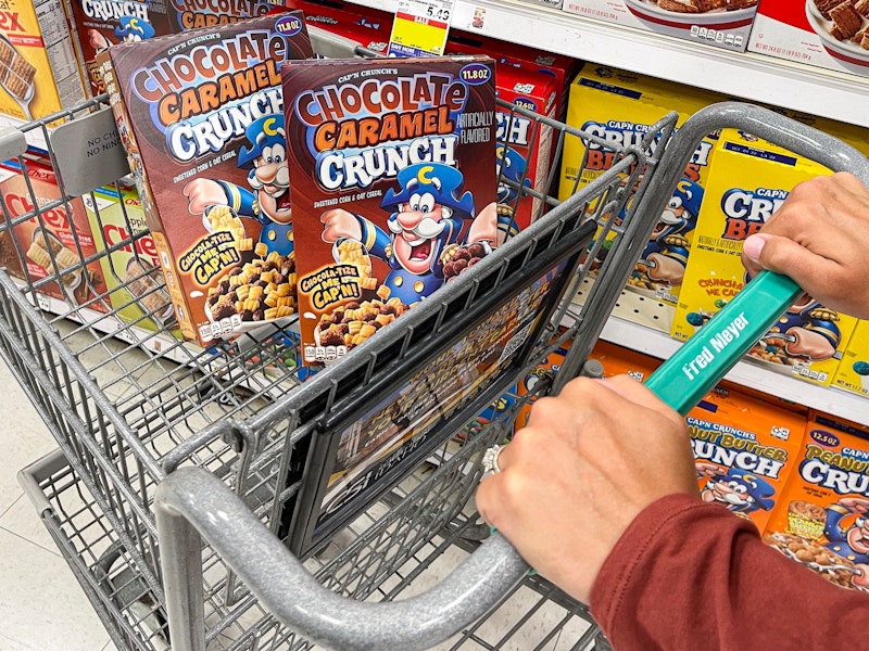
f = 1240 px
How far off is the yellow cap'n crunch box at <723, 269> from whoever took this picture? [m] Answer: 1.371 m.
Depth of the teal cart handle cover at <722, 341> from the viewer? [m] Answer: 0.963 m.
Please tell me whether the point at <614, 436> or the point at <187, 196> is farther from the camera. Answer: The point at <187, 196>.
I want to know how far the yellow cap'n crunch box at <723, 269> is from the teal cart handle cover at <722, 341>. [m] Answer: 0.426 m.
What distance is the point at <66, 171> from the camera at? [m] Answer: 1.078 m.
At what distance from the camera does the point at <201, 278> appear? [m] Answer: 1.125 m.
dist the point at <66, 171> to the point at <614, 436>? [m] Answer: 0.544 m.
